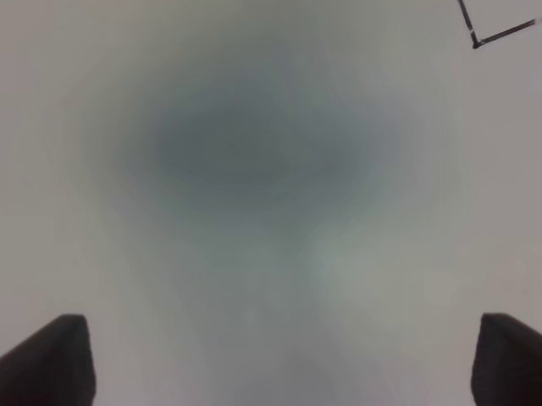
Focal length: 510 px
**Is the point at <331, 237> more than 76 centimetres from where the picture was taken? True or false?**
false

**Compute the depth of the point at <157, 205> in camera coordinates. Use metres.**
0.316 metres

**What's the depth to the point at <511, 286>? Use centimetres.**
31.4 centimetres

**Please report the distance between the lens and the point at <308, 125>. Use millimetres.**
307 millimetres

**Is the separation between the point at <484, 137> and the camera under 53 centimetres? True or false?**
true

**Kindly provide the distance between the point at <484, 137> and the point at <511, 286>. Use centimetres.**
9.2 centimetres

